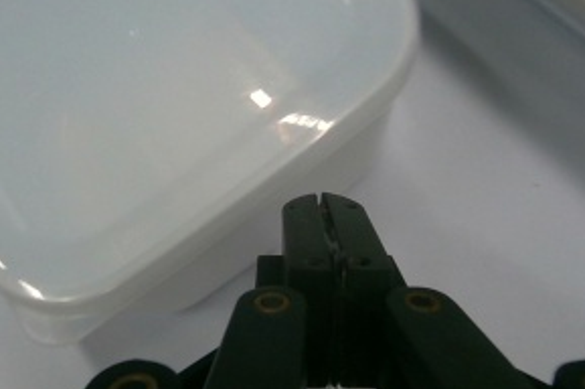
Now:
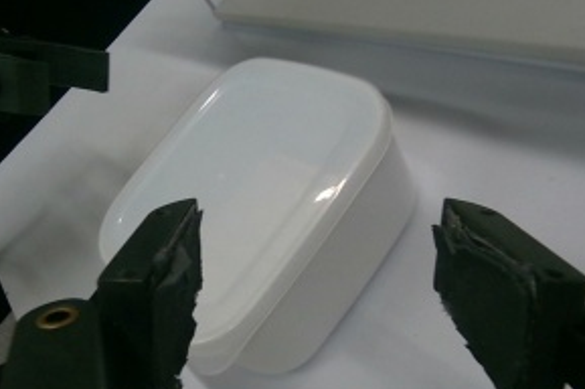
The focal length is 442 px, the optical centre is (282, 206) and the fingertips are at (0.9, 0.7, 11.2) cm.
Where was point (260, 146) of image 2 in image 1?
[211, 7]
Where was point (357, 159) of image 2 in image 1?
[356, 99]
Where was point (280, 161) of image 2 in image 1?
[239, 45]
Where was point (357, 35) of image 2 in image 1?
out of view
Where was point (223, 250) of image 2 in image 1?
[115, 156]
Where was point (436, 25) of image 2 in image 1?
out of view
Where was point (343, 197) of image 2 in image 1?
[322, 146]
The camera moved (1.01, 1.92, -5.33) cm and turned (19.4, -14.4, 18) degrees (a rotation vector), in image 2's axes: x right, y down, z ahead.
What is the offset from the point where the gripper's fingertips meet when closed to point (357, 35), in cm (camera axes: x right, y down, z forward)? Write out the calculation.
In image 1: out of view, so can't triangulate
Estimated depth ≈ 27.9 cm
Right of the camera = (x - centre x) × depth / focal length = (357 - 282) × 27.9 / 442 = 4.7 cm
Down from the camera = (y - centre y) × depth / focal length = (35 - 206) × 27.9 / 442 = -10.8 cm
From the fingertips = (right, down, depth) - fingertips = (4.7, -10.8, 27.9) - (0.9, 0.7, 11.2) = (3.8, -11.5, 16.7) cm
Is that point where the fingertips would close? no
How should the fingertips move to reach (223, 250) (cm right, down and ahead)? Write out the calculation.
In image 1: (115, 156)
Lens distortion: small
Corrected for the turn = (115, 156) rotated by (-19.4, 14.4, -18) degrees = (245, 341)
Shift in y = 341 - 250 = 91 px
Pixels from centre = 341 - 206 = 135 px
Depth = (focal length × move down - pixels from centre × move ahead) / shift = (442 × 1.92 - 135 × (-5.33)) / 91 = (848.64 - (-719.55)) / 91 = 1568.19 / 91 = 17.2 cm
Right of the camera = (x - centre x) × depth / focal length = (223 - 282) × 17.2 / 442 = -2.3 cm
Down from the camera = (y - centre y) × depth / focal length = (250 - 206) × 17.2 / 442 = 1.7 cm
From the fingertips = (right, down, depth) - fingertips = (-2.3, 1.7, 17.2) - (0.9, 0.7, 11.2) = (-3.2, 1.0, 6.0) cm
Is that point where the fingertips would close? no
